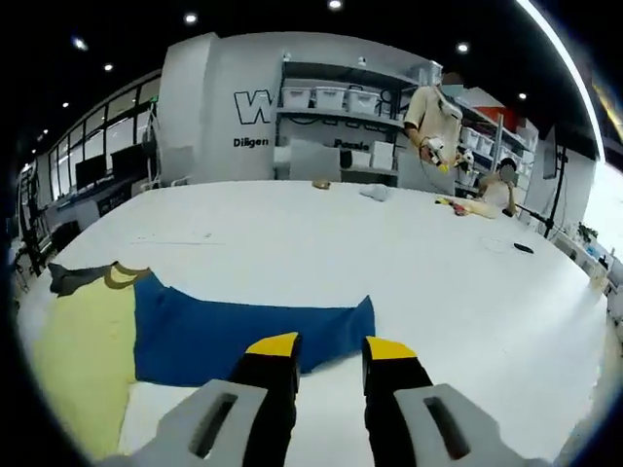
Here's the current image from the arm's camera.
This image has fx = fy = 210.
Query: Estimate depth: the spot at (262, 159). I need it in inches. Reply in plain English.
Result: The spot at (262, 159) appears at a camera distance of 91.9 inches.
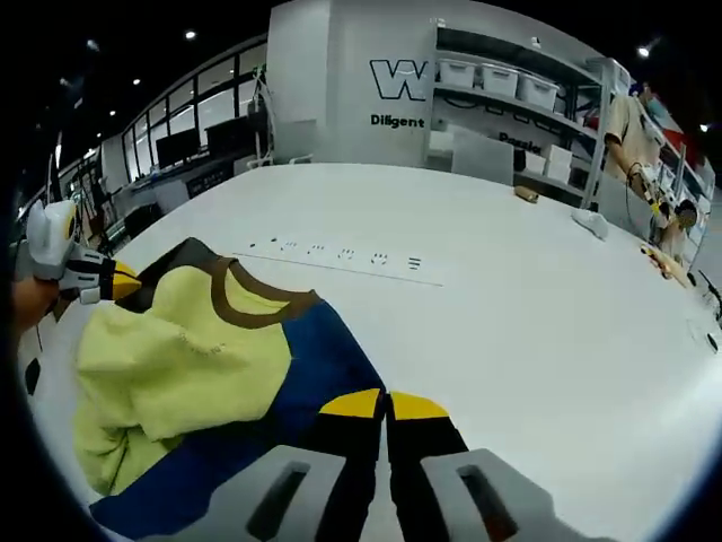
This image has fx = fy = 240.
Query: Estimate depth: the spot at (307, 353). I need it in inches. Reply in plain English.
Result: The spot at (307, 353) appears at a camera distance of 6.7 inches.
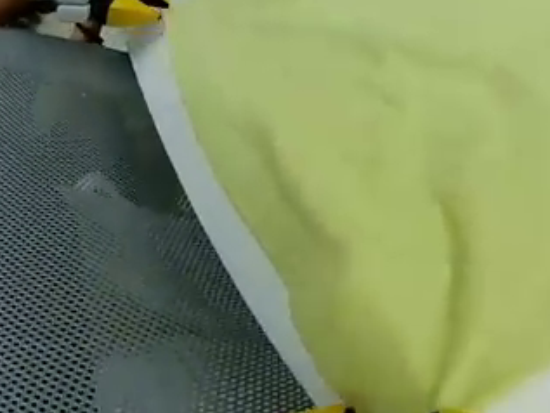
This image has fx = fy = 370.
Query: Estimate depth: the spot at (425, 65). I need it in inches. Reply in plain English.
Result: The spot at (425, 65) appears at a camera distance of 6.2 inches.
